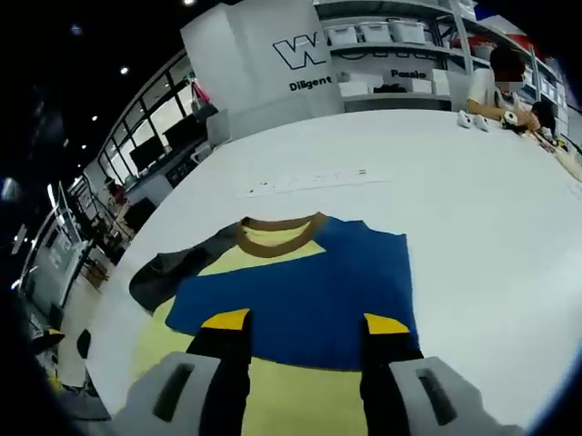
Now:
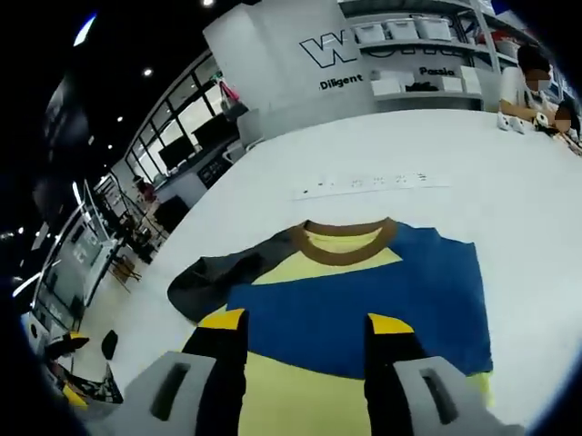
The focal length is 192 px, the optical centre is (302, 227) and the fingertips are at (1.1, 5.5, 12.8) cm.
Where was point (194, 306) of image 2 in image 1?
[151, 298]
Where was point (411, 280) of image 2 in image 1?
[334, 269]
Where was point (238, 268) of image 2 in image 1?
[187, 261]
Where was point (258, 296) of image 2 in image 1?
[203, 286]
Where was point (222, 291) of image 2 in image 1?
[174, 283]
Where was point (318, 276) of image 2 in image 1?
[251, 267]
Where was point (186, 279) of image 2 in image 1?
[144, 273]
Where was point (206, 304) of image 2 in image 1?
[161, 296]
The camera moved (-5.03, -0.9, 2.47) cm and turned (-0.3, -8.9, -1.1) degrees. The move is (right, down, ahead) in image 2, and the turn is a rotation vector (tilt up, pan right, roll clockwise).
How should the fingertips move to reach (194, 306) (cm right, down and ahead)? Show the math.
Same point in image 1: (151, 298)
Lens distortion: too large to triangulate
Estimated depth ≈ 23.5 cm
Right of the camera ≈ -16.1 cm
Down from the camera ≈ 11.8 cm
From the fingertips = (right, down, depth) − fingertips = (-16.1, 11.8, 23.5) − (1.1, 5.5, 12.8) = (-17.2, 6.3, 10.7) cm
Between the fingers? no
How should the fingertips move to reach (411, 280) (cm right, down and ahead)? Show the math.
Same point in image 1: (334, 269)
Lens distortion: too large to triangulate
Estimated depth ≈ 17.2 cm
Right of the camera ≈ 11.4 cm
Down from the camera ≈ 5.5 cm
From the fingertips = (right, down, depth) − fingertips = (11.4, 5.5, 17.2) − (1.1, 5.5, 12.8) = (10.3, 0.0, 4.4) cm
Between the fingers? no
